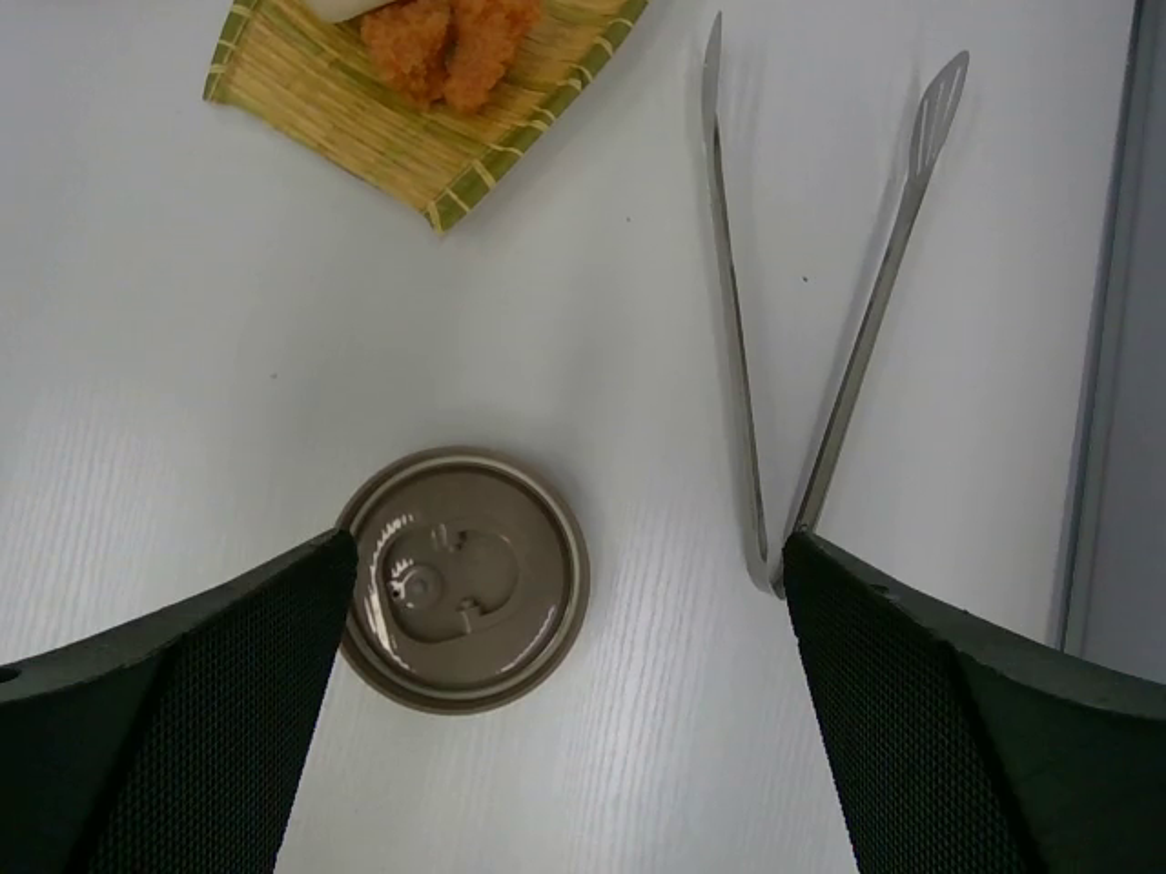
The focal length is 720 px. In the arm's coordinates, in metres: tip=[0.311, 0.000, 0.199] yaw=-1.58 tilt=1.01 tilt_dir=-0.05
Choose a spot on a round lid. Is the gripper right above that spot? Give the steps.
Round lid: at (467, 609)
Going straight down, the gripper lands at: (541, 538)
Error right in the image ~ -0.033 m
Error up in the image ~ -0.031 m
Image right, in the arm's axes = (cos(yaw), sin(yaw)) = (cos(-1.58), sin(-1.58)) = (-0.009, -1.000)
Image up, in the arm's axes = (-sin(yaw), cos(yaw)) = (1.000, -0.009)
Move = error right * image right + error up * image up = -0.033 * (-0.009, -1.000) + (-0.031) * (1.000, -0.009) = (-0.031, 0.033) m
New position = tip + move = (0.311, 0.000) + (-0.031, 0.033) = (0.280, 0.033) m
Length of the move = sqrt((-0.031)**2 + 0.033**2) = 0.045 m
Lined up (within 0.02 m)? 0.045 >= 0.02, so no
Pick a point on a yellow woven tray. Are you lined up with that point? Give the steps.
Yellow woven tray: at (297, 71)
Going straight down, the gripper lands at: (541, 538)
Error right in the image ~ -0.114 m
Error up in the image ~ 0.209 m
Image right, in the arm's axes = (cos(yaw), sin(yaw)) = (cos(-1.58), sin(-1.58)) = (-0.009, -1.000)
Image up, in the arm's axes = (-sin(yaw), cos(yaw)) = (1.000, -0.009)
Move = error right * image right + error up * image up = -0.114 * (-0.009, -1.000) + 0.209 * (1.000, -0.009) = (0.210, 0.112) m
New position = tip + move = (0.311, 0.000) + (0.210, 0.112) = (0.521, 0.112) m
Length of the move = sqrt(0.210**2 + 0.112**2) = 0.238 m
Lined up (within 0.02 m)? 0.238 >= 0.02, so no
